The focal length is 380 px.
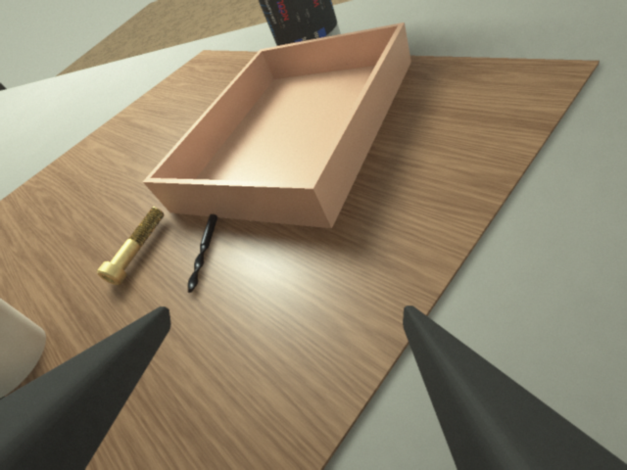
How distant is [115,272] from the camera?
9.05 inches

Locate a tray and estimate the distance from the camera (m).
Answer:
(287, 131), 0.284 m

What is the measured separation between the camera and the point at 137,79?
0.52 m

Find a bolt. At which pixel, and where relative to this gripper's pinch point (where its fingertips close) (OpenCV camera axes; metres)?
(129,249), offset (-0.107, -0.019, 0.110)

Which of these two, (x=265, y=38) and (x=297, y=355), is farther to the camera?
(x=265, y=38)

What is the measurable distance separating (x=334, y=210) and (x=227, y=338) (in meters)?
0.09

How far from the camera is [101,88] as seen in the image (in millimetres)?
556

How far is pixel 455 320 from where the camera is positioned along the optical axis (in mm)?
153

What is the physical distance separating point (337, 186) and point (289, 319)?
0.08 metres

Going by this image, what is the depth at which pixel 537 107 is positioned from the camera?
214 mm

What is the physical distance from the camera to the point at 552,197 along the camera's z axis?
0.17 m

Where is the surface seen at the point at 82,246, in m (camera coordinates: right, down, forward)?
(-0.171, 0.008, 0.284)

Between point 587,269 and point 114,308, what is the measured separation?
0.24 metres

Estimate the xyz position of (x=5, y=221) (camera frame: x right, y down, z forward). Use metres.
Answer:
(-0.290, -0.012, 0.361)

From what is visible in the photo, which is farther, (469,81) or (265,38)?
(265,38)

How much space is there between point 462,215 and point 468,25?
20.6 centimetres

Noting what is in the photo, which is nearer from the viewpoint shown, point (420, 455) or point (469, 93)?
point (420, 455)

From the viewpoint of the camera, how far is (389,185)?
214 millimetres

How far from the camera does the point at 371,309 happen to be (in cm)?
16.7
